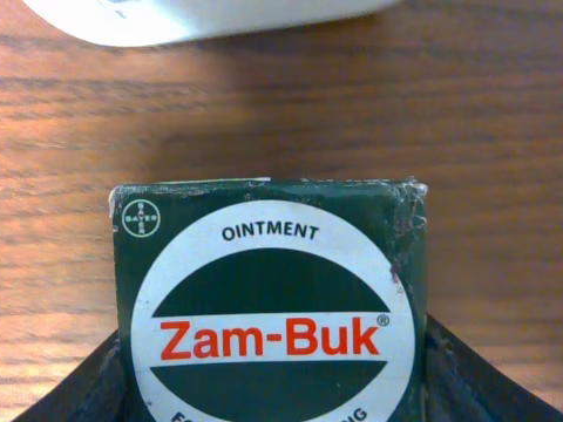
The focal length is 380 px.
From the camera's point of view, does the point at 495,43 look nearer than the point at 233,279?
No

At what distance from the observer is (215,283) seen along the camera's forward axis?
0.071 m

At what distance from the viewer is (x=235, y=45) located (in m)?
0.100

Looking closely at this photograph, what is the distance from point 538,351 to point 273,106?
0.318ft

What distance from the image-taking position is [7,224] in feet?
0.319

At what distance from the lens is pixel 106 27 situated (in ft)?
0.283

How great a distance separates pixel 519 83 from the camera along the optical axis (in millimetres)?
105

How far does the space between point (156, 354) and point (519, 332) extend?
94mm

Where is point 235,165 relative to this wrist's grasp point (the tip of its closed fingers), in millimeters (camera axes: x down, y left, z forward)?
(-46, 7, 6)

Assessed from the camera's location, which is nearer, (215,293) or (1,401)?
(215,293)

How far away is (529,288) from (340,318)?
0.214 feet

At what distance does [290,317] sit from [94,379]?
1.40 inches

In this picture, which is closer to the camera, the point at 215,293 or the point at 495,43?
the point at 215,293

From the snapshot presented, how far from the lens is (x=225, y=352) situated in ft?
0.231

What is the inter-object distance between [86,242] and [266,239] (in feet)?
0.185

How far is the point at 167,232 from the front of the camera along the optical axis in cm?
7.1

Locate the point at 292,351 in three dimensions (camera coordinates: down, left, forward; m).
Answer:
(0.026, -0.002, 0.071)

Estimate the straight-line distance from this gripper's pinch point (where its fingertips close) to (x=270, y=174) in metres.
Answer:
0.045

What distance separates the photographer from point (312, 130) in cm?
10.1

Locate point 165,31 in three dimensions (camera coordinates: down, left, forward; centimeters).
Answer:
(-4.3, 2.8, 8.9)

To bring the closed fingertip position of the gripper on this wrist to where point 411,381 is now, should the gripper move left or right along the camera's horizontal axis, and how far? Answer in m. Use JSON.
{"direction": "right", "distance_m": 0.028}

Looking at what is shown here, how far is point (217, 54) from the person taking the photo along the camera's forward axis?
10.0cm

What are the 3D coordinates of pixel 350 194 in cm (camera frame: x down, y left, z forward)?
(-0.3, -1.3, 7.3)

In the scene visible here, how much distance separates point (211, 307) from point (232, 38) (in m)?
0.070
